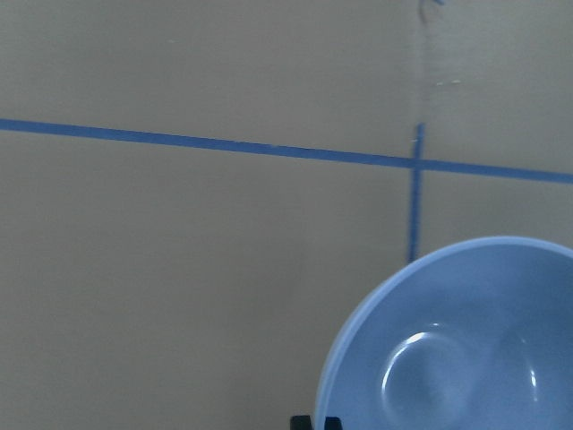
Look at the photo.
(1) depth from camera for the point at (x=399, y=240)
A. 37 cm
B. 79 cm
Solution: A
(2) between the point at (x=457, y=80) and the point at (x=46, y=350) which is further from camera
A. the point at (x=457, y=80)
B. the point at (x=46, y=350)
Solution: A
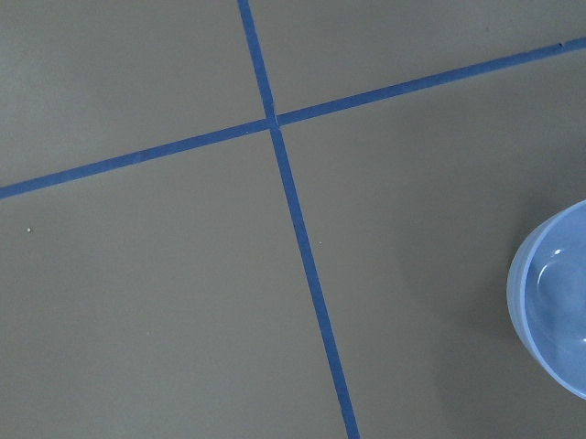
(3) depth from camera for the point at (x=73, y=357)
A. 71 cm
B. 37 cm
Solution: B
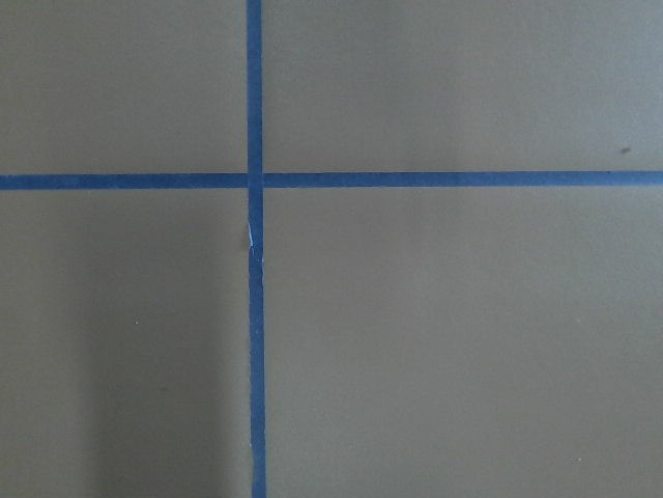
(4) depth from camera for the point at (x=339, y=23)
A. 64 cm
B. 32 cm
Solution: B
